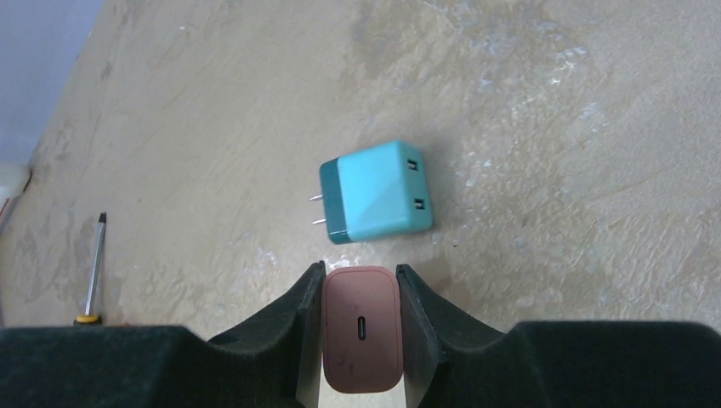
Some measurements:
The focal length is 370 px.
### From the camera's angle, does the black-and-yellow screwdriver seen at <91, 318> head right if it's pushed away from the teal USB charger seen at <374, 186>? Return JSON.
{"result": "no"}

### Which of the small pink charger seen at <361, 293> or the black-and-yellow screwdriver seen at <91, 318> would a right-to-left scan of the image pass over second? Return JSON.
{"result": "the black-and-yellow screwdriver"}

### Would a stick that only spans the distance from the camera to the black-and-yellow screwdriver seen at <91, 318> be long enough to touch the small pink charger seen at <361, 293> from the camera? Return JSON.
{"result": "yes"}

